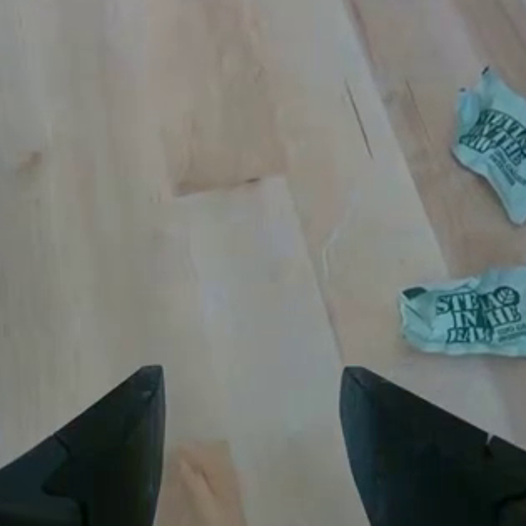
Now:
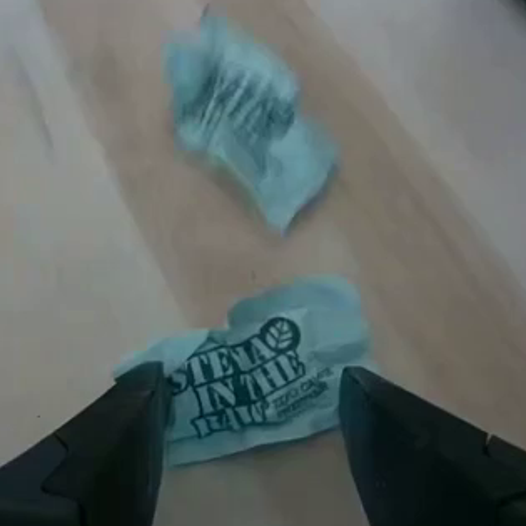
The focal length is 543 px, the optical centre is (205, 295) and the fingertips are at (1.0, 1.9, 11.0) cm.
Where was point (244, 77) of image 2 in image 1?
[507, 123]
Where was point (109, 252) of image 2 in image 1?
[405, 225]
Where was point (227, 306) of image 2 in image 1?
[479, 268]
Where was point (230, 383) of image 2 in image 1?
[475, 313]
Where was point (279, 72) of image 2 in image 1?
out of view
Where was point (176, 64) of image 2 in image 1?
[462, 110]
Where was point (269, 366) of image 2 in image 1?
[497, 311]
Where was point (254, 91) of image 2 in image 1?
[513, 133]
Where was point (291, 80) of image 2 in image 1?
out of view
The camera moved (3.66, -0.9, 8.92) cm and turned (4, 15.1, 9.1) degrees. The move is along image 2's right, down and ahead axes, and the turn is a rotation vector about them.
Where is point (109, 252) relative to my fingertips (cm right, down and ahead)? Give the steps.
In image 1: (405, 225)
Lens distortion: small
Without the rotation = (405, 225) rotated by (-4, -15.1, -9.1) degrees = (244, 248)
Shift in x = 244 - 109 = 135 px
Pixels from centre = 244 - 205 = 39 px
Depth = (focal length * move right - pixels from centre * move ahead) / shift = (543 * 3.66 - 39 * 8.92) / 135 = (1987.38 - 347.88) / 135 = 1639.5 / 135 = 12.1 cm
Right of the camera = (x - centre x) * depth / focal length = (109 - 205) * 12.1 / 543 = -2.1 cm
Down from the camera = (y - centre y) * depth / focal length = (252 - 295) * 12.1 / 543 = -1.0 cm
From the fingertips = (right, down, depth) - fingertips = (-2.1, -1.0, 12.1) - (1.0, 1.9, 11.0) = (-3.1, -2.9, 1.1) cm
Would the fingertips close on that exact spot? no
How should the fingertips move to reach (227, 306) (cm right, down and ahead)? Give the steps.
In image 1: (479, 268)
Lens distortion: small
Without the rotation = (479, 268) rotated by (-4, -15.1, -9.1) degrees = (313, 278)
Shift in x = 313 - 227 = 86 px
Pixels from centre = 313 - 205 = 108 px
Depth = (focal length * move right - pixels from centre * move ahead) / shift = (543 * 3.66 - 108 * 8.92) / 86 = (1987.38 - 963.36) / 86 = 1024.02 / 86 = 11.9 cm
Right of the camera = (x - centre x) * depth / focal length = (227 - 205) * 11.9 / 543 = 0.5 cm
Down from the camera = (y - centre y) * depth / focal length = (306 - 295) * 11.9 / 543 = 0.2 cm
From the fingertips = (right, down, depth) - fingertips = (0.5, 0.2, 11.9) - (1.0, 1.9, 11.0) = (-0.5, -1.7, 0.9) cm
Would the fingertips close on that exact spot? no
